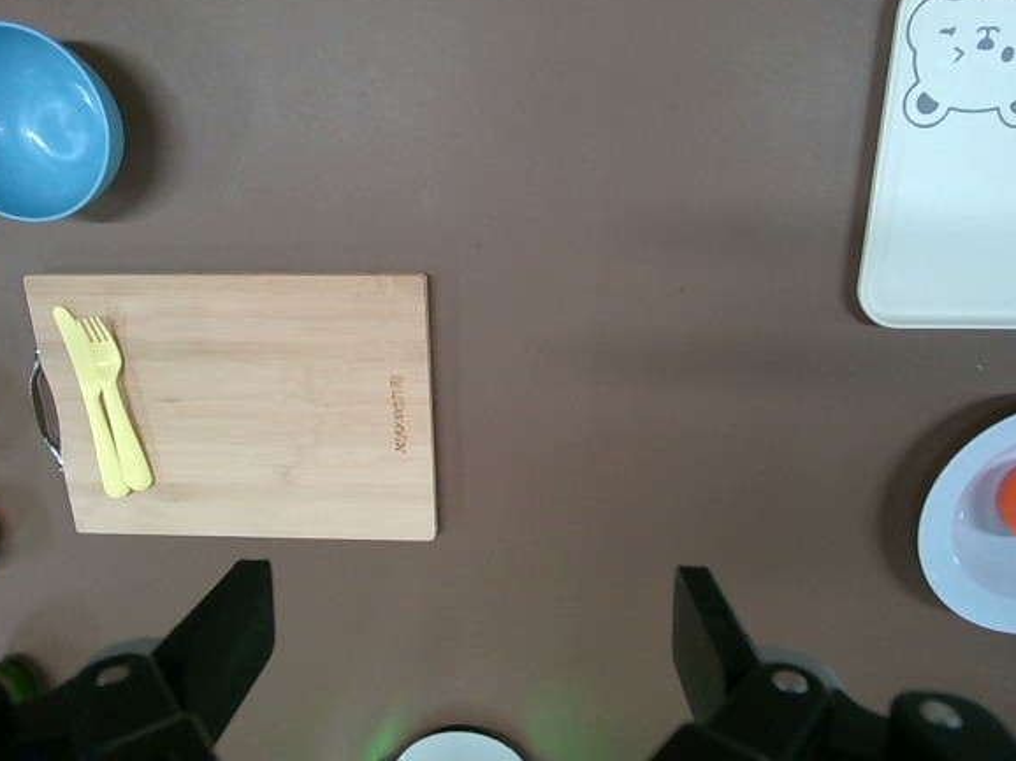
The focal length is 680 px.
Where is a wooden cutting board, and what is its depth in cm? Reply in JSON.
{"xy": [275, 391], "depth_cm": 57.1}
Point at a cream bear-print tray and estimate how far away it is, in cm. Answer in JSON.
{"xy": [971, 220], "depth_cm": 52.9}
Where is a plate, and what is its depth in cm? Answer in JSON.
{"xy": [1009, 586], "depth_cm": 60.1}
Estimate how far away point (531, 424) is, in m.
0.588
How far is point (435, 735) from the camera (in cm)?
67.6
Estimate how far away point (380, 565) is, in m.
0.630
